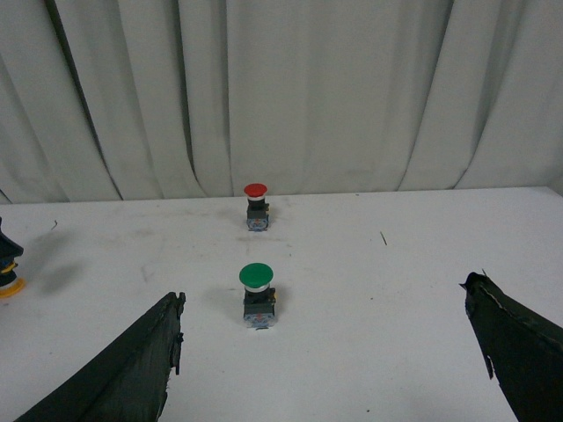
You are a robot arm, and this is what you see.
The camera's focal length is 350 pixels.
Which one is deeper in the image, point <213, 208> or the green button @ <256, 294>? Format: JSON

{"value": "point <213, 208>"}

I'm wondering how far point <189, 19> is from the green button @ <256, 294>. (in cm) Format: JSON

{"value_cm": 41.6}

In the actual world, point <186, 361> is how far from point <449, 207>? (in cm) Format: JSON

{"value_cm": 53.5}

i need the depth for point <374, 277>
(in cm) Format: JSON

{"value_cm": 49.8}

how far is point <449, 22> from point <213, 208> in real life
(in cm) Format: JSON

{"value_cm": 50.0}

